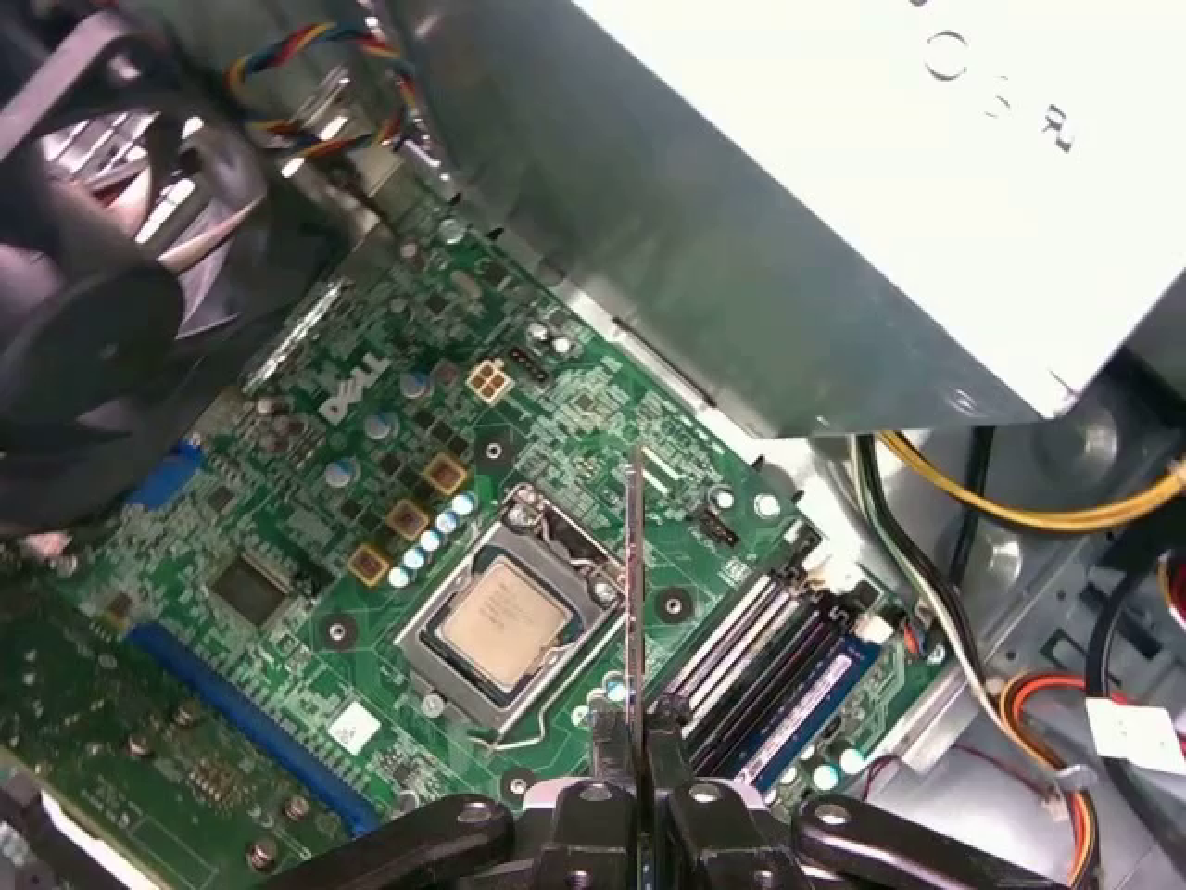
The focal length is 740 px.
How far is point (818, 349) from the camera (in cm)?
13.3
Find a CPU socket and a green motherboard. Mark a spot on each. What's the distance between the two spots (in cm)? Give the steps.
CPU socket: at (508, 620), depth ≈ 22.7 cm
Green motherboard: at (410, 473), depth ≈ 23.3 cm
Offset in the image plane ≈ 5.5 cm
Depth offset = 23.3 − 22.7 = 0.6 cm
Distance = √(offset in the image plane² + depth offset²) = √(5.5² + 0.6²) = 5.5 cm
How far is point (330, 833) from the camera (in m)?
0.210
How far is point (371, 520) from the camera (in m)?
0.233
